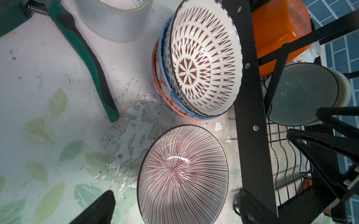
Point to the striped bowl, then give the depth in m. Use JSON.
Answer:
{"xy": [182, 174], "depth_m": 0.188}

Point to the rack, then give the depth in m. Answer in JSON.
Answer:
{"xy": [250, 116], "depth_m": 0.204}

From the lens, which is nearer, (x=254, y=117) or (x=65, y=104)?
(x=65, y=104)

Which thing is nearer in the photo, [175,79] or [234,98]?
[175,79]

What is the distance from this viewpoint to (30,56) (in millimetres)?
138

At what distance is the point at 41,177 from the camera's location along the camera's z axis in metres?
0.132

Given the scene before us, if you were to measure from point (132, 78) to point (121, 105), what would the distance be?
0.040 metres

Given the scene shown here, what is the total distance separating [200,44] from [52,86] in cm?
18.6

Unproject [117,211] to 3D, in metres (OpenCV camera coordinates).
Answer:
(-0.072, 0.105, 0.159)

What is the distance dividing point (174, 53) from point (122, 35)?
0.256 ft

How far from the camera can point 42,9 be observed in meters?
0.137

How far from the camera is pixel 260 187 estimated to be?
18.9 cm

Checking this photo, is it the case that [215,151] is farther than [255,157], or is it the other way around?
[255,157]

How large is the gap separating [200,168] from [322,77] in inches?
10.07

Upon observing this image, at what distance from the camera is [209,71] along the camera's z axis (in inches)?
7.31

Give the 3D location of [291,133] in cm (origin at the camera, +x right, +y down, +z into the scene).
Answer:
(15.5, 1.3, 16.7)

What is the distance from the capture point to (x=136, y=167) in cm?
17.4

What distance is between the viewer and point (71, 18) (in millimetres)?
146

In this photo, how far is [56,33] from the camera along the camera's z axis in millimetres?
150
